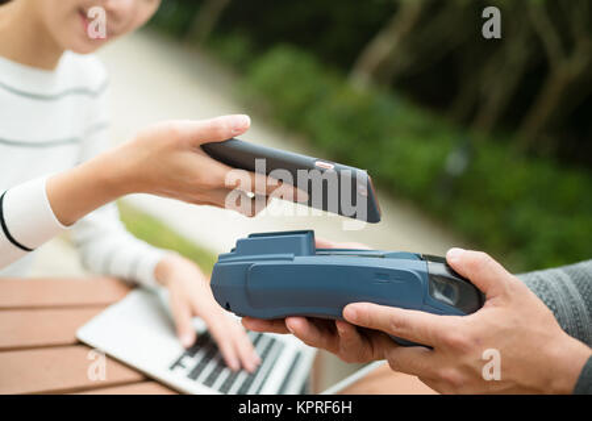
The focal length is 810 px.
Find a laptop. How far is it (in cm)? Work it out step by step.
Position in the image: (200, 362)
Opposite edges: (84, 325), (305, 380)
Span in pixels = √((305 − 84)² + (380 − 325)²) = 228 px
Physical span ≈ 21.6 cm
Depth = focal length × physical span / span in pixels = 810 × 21.6 / 228 = 76.7 cm
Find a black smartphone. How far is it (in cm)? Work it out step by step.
Position in the image: (305, 176)
Opposite edges: (204, 144), (379, 207)
Span in pixels = √((379 − 204)² + (207 − 144)²) = 186 px
Physical span ≈ 14.0 cm
Depth = focal length × physical span / span in pixels = 810 × 14.0 / 186 = 61.0 cm
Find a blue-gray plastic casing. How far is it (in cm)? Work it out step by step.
Position in the image: (332, 280)
Opposite edges: (213, 272), (479, 291)
Span in pixels = √((479 − 213)² + (291 − 272)²) = 267 px
Physical span ≈ 20.3 cm
Depth = focal length × physical span / span in pixels = 810 × 20.3 / 267 = 61.6 cm
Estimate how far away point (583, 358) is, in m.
0.601
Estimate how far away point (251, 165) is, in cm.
61.5
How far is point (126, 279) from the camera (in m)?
0.887
